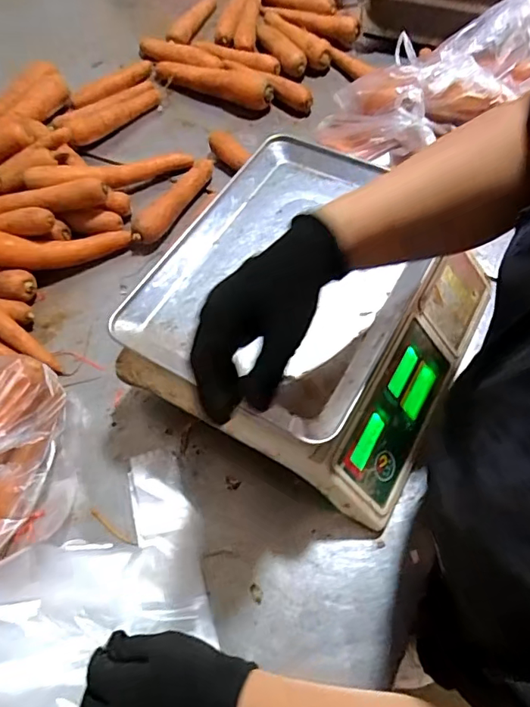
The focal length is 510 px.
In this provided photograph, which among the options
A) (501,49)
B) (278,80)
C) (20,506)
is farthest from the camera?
(278,80)

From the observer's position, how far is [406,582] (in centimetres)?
47.2

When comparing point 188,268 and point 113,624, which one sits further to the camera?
point 188,268

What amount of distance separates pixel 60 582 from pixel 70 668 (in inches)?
2.76

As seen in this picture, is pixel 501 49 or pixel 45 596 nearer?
pixel 45 596

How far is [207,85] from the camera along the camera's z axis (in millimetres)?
858

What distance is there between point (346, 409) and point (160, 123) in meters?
0.64

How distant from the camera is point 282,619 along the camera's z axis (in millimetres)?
460

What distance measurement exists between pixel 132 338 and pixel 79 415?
16.1 cm

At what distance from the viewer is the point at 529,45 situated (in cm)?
64.5

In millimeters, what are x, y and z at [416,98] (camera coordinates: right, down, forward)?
(164, -277, 554)

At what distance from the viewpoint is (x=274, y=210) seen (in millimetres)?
564

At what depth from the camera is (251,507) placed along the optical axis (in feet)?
1.68

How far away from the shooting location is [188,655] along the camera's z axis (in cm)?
40.6

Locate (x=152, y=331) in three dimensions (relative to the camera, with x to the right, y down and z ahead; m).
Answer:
(-0.107, -0.021, 0.489)

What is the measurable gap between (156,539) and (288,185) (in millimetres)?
403

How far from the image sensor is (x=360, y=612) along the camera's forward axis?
0.46m

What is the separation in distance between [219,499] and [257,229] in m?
0.29

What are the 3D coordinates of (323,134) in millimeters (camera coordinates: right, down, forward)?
(77, -286, 667)

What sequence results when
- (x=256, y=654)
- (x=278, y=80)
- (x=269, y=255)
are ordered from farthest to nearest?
(x=278, y=80)
(x=256, y=654)
(x=269, y=255)

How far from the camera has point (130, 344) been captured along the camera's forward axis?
0.47 m

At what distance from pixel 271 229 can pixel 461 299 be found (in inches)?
8.92

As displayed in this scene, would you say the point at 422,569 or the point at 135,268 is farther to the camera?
the point at 135,268
